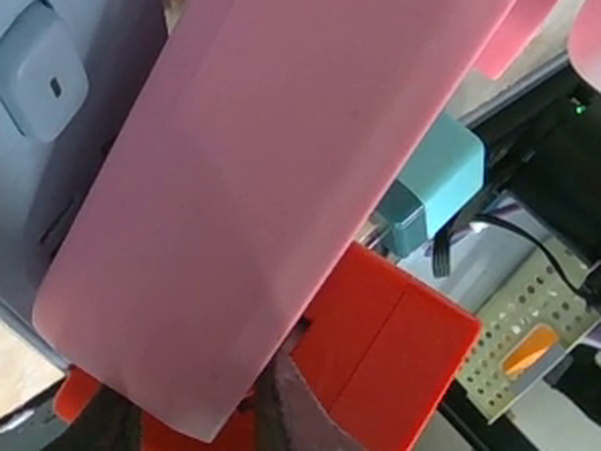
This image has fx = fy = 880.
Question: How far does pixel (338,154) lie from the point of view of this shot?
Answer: Roughly 0.097 m.

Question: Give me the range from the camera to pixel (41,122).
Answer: Roughly 0.094 m.

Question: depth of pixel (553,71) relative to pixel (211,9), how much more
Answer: Roughly 0.319 m.

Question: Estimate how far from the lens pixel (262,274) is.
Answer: Roughly 0.104 m.

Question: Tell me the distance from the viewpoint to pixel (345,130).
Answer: Roughly 0.096 m.

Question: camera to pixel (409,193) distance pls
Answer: Roughly 0.319 m.

